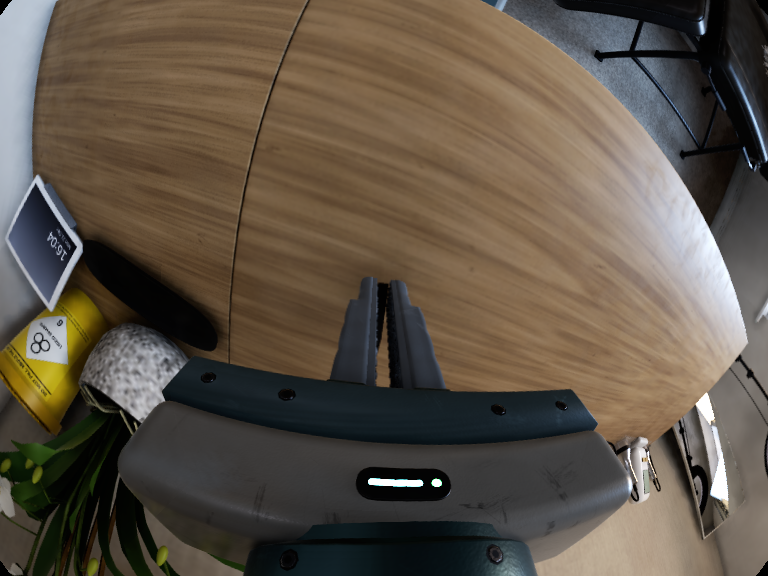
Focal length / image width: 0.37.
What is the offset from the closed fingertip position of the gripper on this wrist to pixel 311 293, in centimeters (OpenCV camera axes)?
(-6.7, 0.1, 5.2)

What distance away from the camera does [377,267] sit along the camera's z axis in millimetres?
244

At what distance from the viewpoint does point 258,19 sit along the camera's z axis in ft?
0.426

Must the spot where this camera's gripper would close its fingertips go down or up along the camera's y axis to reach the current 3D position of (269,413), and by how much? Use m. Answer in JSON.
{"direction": "down", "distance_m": 0.026}

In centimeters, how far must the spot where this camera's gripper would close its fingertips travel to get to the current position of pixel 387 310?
2.1

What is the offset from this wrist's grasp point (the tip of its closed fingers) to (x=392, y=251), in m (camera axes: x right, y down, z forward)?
(0.009, -0.035, 0.027)

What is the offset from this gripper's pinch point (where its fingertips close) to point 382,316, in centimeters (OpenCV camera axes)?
(0.0, 1.7, 0.6)

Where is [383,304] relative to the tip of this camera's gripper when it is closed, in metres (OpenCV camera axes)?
(0.001, 0.008, 0.001)

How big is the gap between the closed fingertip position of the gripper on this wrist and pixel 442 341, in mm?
113

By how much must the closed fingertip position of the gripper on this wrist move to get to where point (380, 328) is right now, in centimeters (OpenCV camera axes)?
(-0.1, 2.7, 1.1)

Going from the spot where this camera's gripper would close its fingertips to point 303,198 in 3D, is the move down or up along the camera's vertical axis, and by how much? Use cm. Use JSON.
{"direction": "up", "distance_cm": 7.5}

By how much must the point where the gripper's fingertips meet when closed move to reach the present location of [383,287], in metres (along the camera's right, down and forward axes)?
(0.001, -0.005, -0.006)

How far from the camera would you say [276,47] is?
0.145 metres

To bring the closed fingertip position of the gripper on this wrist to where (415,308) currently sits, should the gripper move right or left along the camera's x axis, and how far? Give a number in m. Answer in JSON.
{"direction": "right", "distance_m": 0.019}

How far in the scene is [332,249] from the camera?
23.6 cm

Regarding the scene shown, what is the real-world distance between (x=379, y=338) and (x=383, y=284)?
0.159 feet

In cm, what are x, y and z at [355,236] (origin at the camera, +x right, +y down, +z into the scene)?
(-2.3, -4.2, 22.9)

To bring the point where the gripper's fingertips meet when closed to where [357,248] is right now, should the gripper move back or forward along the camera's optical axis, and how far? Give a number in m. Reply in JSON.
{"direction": "forward", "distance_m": 0.026}
